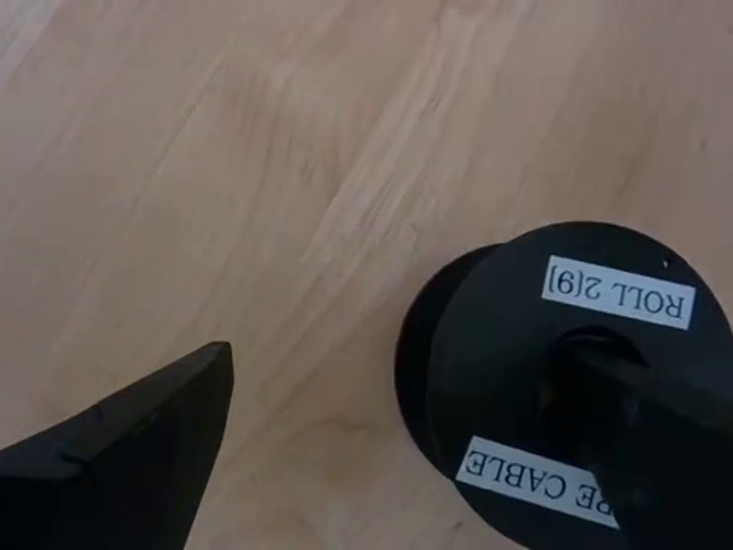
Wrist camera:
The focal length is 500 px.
The depth of the spot at pixel <490, 45> is 0.141 meters.
The spot at pixel <503, 34> lies at roughly 0.142 meters from the camera.
Of the spot at pixel <269, 443> and the spot at pixel <190, 379>, the one farther from the camera is the spot at pixel <269, 443>.
The distance of the puck at pixel <567, 382> from the spot at pixel <269, 443> is about 0.072 meters.
The range from the camera to the puck at pixel <567, 382> is 0.099 meters.
The spot at pixel <455, 232> sits 0.135 meters from the camera.
The spot at pixel <190, 379> lies at a distance from the spot at pixel <503, 34> of about 0.125 meters.
